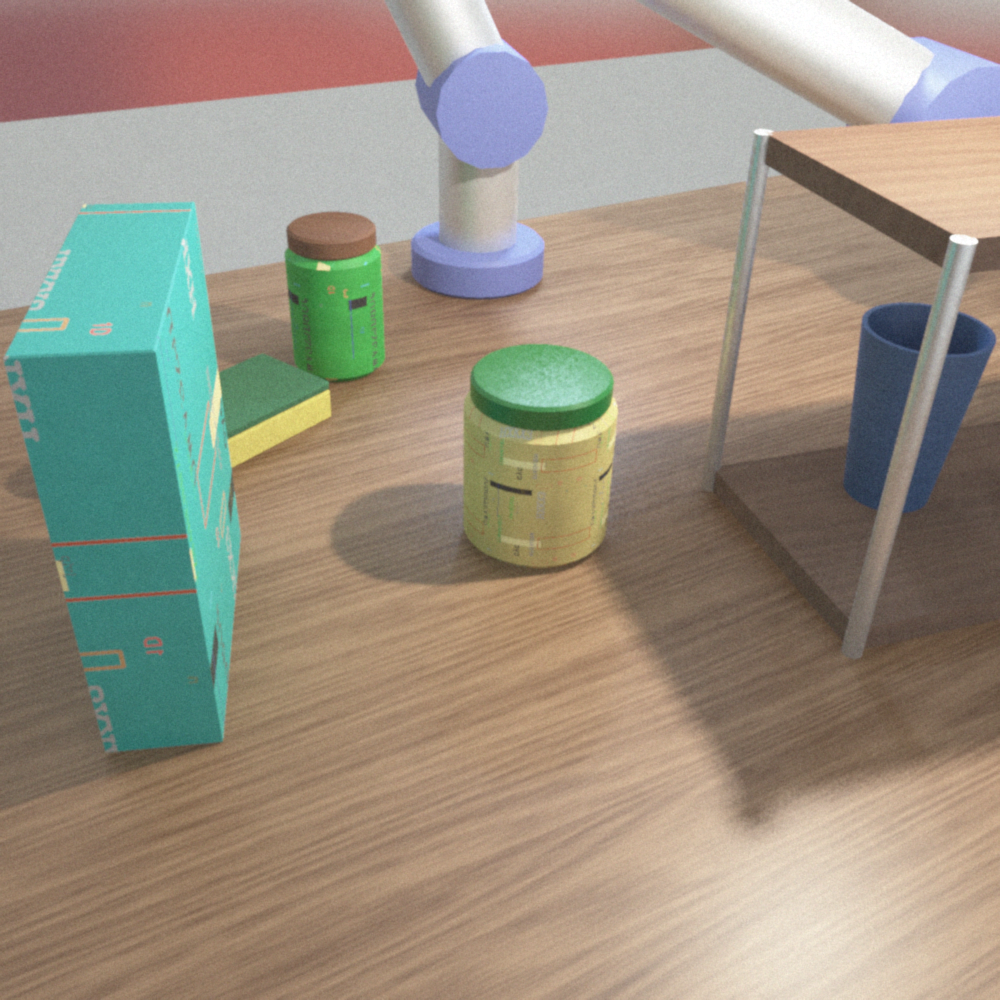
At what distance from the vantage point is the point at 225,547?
0.565 m

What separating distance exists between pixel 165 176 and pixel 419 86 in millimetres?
3401

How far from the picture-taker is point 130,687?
1.576 feet

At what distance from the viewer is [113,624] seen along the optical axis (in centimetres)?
46.0

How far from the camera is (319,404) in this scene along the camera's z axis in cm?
75.0

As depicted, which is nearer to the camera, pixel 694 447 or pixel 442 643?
pixel 442 643

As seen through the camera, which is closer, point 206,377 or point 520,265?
point 206,377

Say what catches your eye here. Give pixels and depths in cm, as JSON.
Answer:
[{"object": "jar", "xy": [538, 454], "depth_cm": 57.5}]

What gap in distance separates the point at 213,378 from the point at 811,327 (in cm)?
55.0

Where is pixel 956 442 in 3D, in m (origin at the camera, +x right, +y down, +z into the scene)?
(0.308, -0.039, 0.726)

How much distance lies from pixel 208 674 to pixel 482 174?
22.15 inches

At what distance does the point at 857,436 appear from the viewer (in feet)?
2.112

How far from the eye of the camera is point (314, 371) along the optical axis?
804mm

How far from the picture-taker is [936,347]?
466 mm

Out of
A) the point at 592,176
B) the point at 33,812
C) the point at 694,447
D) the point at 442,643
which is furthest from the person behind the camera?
the point at 592,176

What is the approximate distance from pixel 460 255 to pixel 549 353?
1.149ft

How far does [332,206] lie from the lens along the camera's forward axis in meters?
3.758

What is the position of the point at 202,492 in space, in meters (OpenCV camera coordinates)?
(-0.136, -0.003, 0.492)
